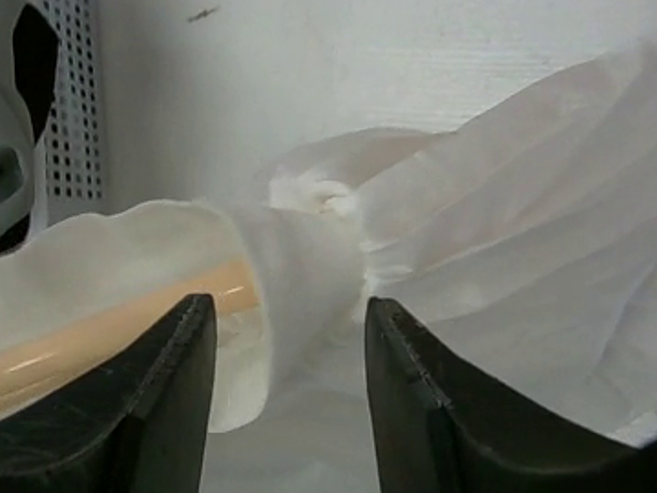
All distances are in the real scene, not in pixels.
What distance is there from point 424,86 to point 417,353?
1.124 ft

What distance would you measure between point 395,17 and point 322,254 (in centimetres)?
29.6

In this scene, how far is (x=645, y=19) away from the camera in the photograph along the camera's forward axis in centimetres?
37.5

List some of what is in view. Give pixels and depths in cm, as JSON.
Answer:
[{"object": "white ruffled blouse", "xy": [550, 234], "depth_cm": 22.2}]

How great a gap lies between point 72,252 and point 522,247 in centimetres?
13.1

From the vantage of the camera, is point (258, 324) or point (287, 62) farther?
point (287, 62)

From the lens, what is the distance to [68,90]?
48.6 centimetres

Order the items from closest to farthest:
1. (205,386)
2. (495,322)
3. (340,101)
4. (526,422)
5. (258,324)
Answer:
(526,422), (205,386), (258,324), (495,322), (340,101)

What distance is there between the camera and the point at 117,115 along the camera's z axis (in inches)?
21.10

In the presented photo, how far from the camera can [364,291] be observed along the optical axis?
7.43 inches

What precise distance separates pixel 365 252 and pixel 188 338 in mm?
77

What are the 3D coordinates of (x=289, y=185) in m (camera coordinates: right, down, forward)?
(-0.011, -0.017, 0.196)

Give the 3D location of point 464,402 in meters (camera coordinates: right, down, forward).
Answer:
(0.016, 0.019, 0.089)

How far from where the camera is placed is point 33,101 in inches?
16.40

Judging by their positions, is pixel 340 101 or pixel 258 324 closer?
pixel 258 324

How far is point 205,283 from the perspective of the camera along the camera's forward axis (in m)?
0.184

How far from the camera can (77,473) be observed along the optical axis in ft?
0.202

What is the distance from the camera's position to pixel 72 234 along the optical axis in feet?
0.665
